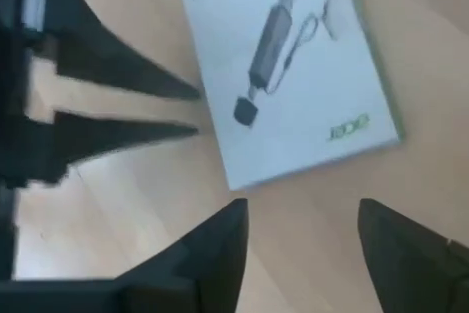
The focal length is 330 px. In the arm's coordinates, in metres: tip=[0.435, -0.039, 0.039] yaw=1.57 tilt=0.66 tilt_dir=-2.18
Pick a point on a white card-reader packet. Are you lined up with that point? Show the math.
White card-reader packet: pixel (282, 78)
Spot straight below the gripper: (355, 203)
Gap right in the image: about -0.028 m
Gap up in the image: about 0.057 m
Image right, in the arm's axes = (cos(yaw), sin(yaw)) = (cos(1.57), sin(1.57)) = (0.001, 1.000)
Image up, in the arm's axes = (-sin(yaw), cos(yaw)) = (-1.000, 0.001)
Move = gap right * image right + gap up * image up = -0.028 * (0.001, 1.000) + 0.057 * (-1.000, 0.001) = (-0.057, -0.028) m
New position = tip + move = (0.435, -0.039) + (-0.057, -0.028) = (0.378, -0.067) m
Distance to move = sqrt((-0.057)^2 + (-0.028)^2) = 0.064 m
Lined up (within 0.02 m)? 0.064 >= 0.02, so no
